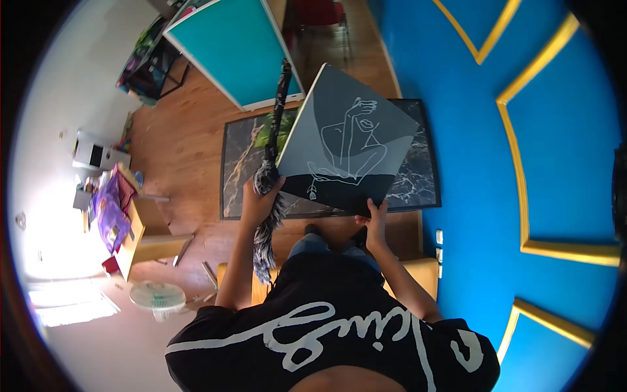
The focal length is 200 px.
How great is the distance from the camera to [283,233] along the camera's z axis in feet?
5.03

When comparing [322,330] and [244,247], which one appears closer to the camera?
[322,330]

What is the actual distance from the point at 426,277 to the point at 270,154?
100.9 centimetres

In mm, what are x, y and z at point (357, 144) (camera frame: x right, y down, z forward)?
(86, -117, 455)

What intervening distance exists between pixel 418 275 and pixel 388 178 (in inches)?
27.27

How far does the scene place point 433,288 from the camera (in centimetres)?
93.7

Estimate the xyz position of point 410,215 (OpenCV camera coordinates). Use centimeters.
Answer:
(66.9, 15.3, 139.8)

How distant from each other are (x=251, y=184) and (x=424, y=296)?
47.5 centimetres

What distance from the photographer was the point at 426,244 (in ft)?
4.08

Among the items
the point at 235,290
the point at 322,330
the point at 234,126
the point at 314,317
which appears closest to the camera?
the point at 322,330

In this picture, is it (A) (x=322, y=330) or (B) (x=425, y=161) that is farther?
(B) (x=425, y=161)

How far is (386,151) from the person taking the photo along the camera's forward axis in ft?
1.58

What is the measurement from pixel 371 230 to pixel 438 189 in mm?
665

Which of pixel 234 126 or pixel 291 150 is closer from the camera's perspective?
pixel 291 150

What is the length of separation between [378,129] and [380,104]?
0.201 ft

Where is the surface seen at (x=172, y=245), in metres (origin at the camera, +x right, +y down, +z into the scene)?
(-1.702, 0.589, 1.791)

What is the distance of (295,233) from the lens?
1.54 meters

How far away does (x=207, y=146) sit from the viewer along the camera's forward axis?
5.965ft

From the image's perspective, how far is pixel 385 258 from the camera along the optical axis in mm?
460

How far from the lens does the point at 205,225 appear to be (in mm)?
1711

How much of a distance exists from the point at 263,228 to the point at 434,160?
921 millimetres

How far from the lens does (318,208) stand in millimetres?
1014

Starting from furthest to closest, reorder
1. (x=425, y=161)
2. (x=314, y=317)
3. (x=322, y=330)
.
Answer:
1. (x=425, y=161)
2. (x=314, y=317)
3. (x=322, y=330)
